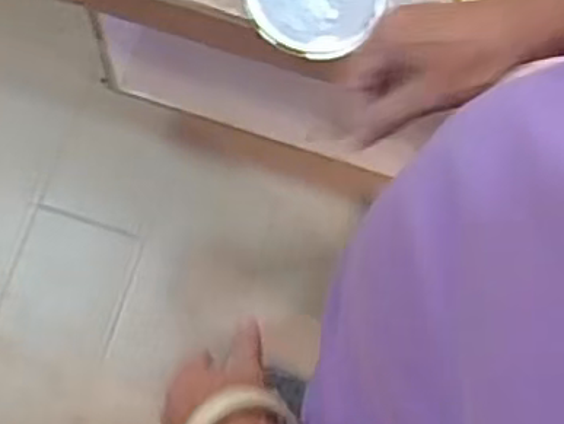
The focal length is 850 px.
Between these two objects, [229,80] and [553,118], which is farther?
[229,80]

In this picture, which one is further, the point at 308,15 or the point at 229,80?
the point at 229,80

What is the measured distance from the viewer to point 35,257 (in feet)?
4.940

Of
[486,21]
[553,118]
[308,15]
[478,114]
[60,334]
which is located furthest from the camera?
[60,334]

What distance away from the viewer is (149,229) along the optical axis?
1565mm

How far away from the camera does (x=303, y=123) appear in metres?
1.549

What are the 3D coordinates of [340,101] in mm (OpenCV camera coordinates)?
(104, -198, 1518)

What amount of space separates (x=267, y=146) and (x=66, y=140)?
38.0cm

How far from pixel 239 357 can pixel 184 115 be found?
1.002m

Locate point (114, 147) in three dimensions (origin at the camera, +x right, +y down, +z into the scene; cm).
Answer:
(-31.7, -12.1, 158.4)

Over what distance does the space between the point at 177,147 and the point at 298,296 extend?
0.359 m

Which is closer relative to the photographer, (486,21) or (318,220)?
(486,21)

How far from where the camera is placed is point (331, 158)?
1.589m

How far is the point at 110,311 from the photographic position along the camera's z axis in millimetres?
1523

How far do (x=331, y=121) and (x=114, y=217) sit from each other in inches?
17.22

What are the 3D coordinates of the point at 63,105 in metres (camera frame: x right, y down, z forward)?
(-0.414, -0.201, 1.580)

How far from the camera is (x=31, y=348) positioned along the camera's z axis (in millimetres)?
1467

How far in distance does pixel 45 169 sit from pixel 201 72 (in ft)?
1.157

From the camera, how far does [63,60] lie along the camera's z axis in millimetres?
1581

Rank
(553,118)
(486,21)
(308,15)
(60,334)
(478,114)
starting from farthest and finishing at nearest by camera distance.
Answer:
(60,334) → (308,15) → (486,21) → (478,114) → (553,118)

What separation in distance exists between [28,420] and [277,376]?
43.0 centimetres

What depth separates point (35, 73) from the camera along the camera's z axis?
157.4 cm

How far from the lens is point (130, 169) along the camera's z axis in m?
1.580
